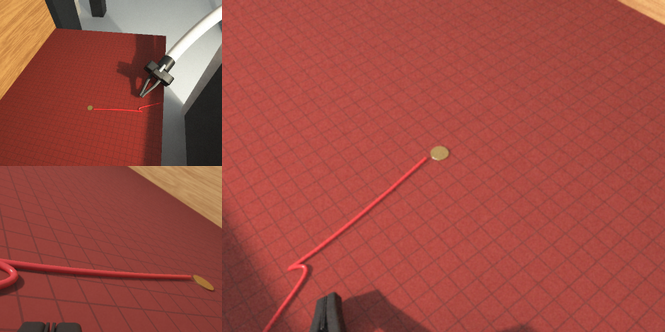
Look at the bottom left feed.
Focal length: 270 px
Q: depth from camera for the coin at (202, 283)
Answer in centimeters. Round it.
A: It's about 31 centimeters away.
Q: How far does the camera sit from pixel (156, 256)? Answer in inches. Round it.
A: Pixel (156, 256) sits about 12 inches away.
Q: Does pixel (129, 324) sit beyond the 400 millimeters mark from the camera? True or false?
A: False
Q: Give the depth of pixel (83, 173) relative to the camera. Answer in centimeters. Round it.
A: The camera is 55 centimeters from pixel (83, 173).
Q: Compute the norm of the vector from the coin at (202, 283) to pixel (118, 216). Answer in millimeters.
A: That's roughly 144 millimeters.
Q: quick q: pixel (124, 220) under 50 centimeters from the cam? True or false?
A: True
